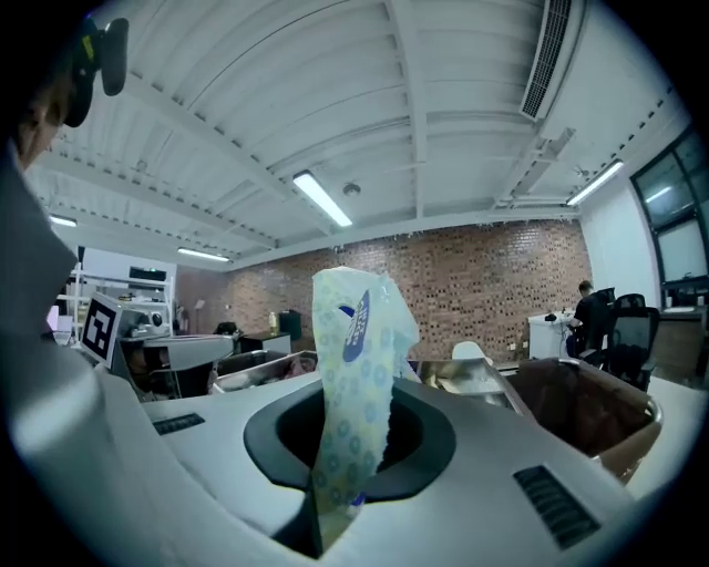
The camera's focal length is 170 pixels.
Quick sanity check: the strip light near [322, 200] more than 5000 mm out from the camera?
No.

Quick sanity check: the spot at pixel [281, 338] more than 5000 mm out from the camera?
No.

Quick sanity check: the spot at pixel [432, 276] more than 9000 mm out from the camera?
No.

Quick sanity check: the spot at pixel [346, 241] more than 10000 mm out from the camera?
No.

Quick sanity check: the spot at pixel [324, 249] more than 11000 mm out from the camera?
No.

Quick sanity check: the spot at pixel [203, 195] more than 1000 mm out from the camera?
Yes.

